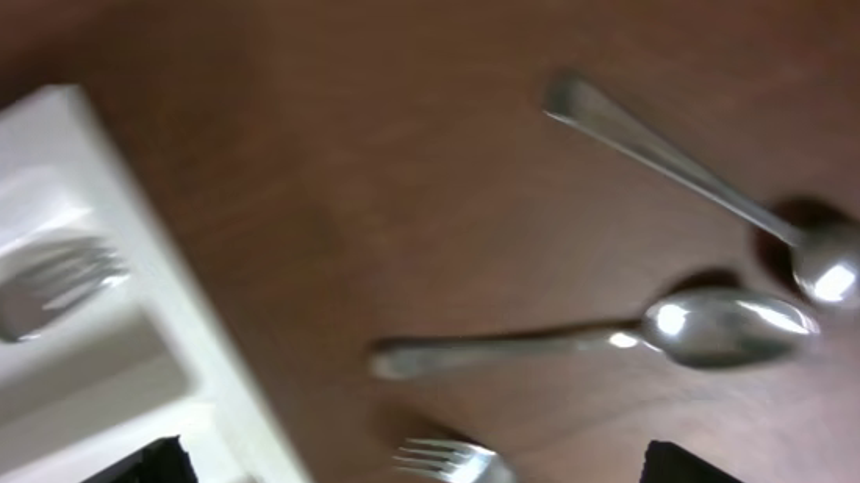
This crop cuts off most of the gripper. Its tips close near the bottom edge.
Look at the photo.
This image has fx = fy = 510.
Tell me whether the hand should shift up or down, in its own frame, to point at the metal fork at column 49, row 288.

In the gripper's own frame, the vertical direction toward the metal fork at column 49, row 288 is down.

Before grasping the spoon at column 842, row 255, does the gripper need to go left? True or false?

false

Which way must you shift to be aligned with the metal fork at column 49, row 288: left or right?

Horizontally, the metal fork at column 49, row 288 is offset from the gripper to the left.

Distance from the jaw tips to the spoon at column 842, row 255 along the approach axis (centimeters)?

The forward distance from the fingertips along the approach axis to the spoon at column 842, row 255 is 14.5 centimetres.

